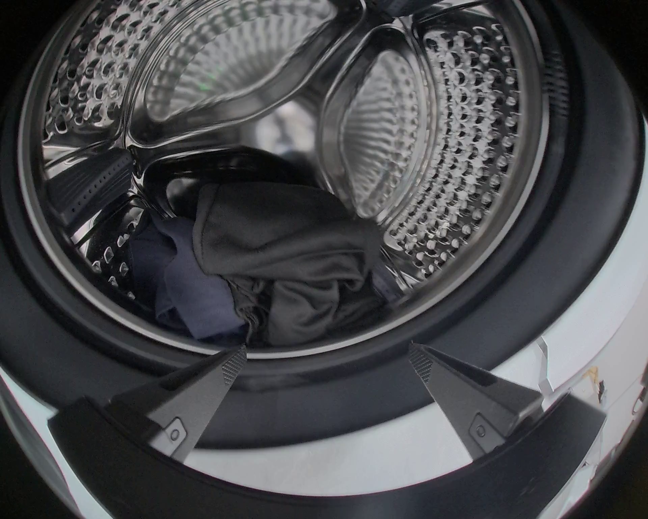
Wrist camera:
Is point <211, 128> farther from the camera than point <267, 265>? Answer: yes
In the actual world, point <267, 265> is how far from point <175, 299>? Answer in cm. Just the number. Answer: 7.7
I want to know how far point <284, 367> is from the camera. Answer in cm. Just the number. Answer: 12.4
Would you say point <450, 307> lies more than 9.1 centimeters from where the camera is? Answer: yes
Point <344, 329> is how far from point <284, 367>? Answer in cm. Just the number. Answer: 5.9
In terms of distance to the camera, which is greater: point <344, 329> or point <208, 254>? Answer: point <344, 329>
